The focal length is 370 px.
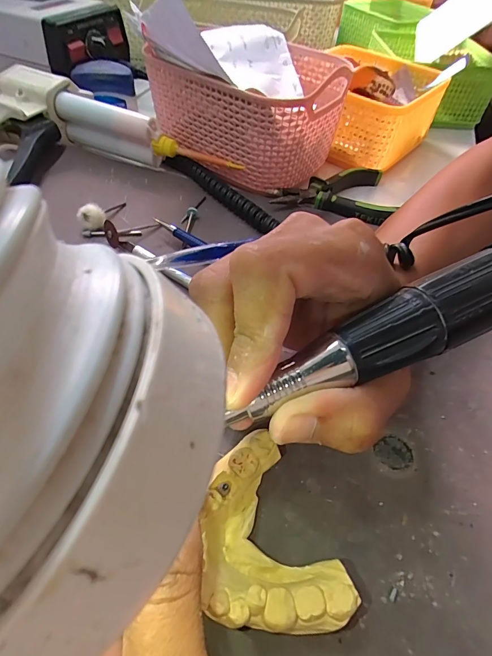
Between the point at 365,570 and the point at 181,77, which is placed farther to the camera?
the point at 181,77

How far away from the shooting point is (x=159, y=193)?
323 millimetres

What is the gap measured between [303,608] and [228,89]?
30.6 centimetres

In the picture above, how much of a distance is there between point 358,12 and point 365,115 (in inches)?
15.08

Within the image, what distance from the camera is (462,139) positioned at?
442mm

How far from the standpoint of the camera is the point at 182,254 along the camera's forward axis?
0.244 m

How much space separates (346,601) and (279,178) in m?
0.284

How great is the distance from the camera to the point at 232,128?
292 mm

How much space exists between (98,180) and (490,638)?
15.04 inches

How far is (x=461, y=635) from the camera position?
141 mm

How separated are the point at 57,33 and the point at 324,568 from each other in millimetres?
487

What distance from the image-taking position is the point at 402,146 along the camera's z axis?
362 mm

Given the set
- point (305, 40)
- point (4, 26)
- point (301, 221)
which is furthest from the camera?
point (305, 40)

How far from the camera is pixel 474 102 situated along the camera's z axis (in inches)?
16.93

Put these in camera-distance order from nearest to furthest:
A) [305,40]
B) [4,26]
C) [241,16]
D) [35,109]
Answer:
[35,109] < [4,26] < [241,16] < [305,40]

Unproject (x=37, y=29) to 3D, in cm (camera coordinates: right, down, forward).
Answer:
(-20.3, -29.1, 36.3)

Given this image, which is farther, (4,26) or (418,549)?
(4,26)

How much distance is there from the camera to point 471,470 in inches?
7.19

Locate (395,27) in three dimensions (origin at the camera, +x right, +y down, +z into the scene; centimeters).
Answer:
(20.3, -40.7, 50.5)

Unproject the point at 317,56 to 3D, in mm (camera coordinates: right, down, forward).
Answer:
(62, -236, 324)

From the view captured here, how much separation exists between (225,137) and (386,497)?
278 mm

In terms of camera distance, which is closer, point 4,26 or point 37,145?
point 37,145

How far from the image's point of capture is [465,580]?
6.01 inches
